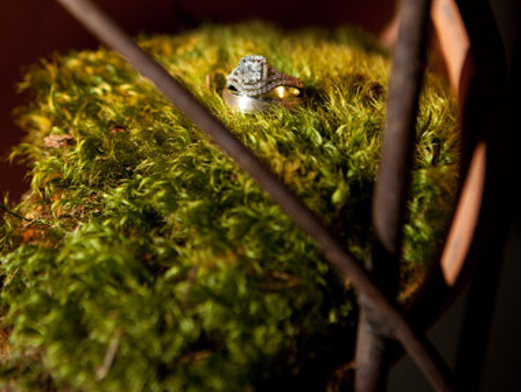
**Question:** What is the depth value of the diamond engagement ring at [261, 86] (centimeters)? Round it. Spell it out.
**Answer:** twenty-four centimetres

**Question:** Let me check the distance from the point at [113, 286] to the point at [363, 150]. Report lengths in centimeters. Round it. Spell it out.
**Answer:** eight centimetres

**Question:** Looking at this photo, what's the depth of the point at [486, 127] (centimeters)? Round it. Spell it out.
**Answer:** twenty centimetres

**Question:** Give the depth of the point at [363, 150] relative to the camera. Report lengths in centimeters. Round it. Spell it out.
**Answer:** twenty-two centimetres

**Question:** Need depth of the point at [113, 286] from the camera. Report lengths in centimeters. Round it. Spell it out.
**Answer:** twenty centimetres

